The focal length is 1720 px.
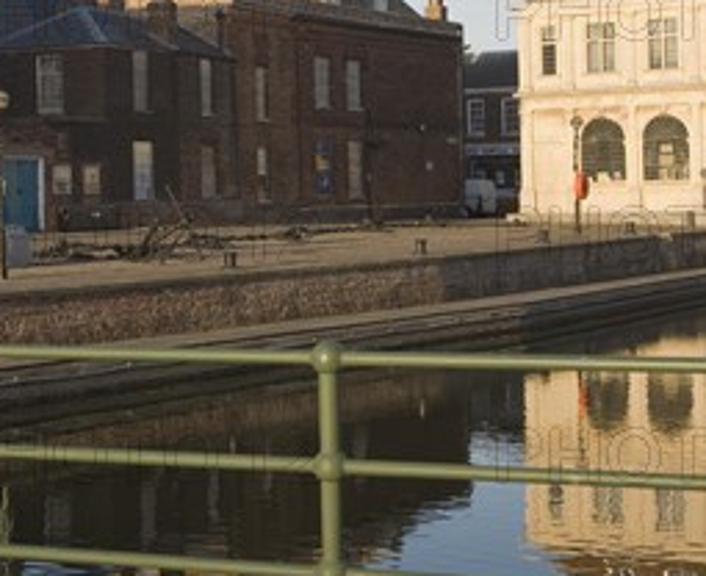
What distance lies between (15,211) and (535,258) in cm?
1503

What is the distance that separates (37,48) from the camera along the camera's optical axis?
50.5 metres

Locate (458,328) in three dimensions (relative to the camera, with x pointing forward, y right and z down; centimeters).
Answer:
(3299, 198, 75)

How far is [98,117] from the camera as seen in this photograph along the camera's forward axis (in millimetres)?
50661

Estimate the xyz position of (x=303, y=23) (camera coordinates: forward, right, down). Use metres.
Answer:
(63.75, -1.84, -9.84)

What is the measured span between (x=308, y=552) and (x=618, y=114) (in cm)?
5172

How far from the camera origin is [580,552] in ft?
52.1

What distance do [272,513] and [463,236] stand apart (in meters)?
36.0

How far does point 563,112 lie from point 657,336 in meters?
29.2

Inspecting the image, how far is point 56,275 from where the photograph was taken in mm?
30937

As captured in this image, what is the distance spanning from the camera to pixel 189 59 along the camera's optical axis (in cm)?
5591

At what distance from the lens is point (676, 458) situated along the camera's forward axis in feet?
73.5

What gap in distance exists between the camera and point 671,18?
63935 millimetres

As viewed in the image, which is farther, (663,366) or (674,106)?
(674,106)

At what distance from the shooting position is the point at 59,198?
162 feet

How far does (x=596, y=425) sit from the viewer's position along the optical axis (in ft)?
82.3

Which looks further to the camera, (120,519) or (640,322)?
(640,322)

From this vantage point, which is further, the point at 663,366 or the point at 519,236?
the point at 519,236

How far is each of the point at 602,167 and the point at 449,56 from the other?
1127 centimetres

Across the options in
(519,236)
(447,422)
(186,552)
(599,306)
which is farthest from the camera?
(519,236)

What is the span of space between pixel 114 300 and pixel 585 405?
750 cm

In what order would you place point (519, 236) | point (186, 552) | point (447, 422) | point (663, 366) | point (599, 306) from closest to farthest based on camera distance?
point (663, 366) < point (186, 552) < point (447, 422) < point (599, 306) < point (519, 236)

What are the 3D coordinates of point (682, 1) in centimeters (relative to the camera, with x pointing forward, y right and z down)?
(6353, 1198, -1047)
